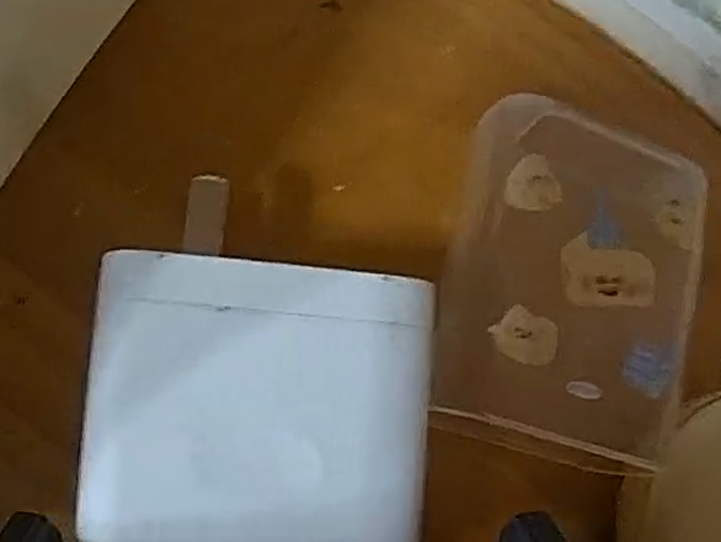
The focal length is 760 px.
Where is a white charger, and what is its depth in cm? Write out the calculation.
Pixel: (254, 447)
Endpoints: (87, 392), (426, 416)
Apparent size = √((426 − 87)² + (416 − 392)²) = 340 px
Real size ≈ 5.1 cm
Depth = focal length × real size / apparent size = 760 × 5.1 / 340 = 11.4 cm
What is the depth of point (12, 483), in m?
0.134
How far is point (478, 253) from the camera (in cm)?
12.2
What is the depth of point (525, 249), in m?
0.121
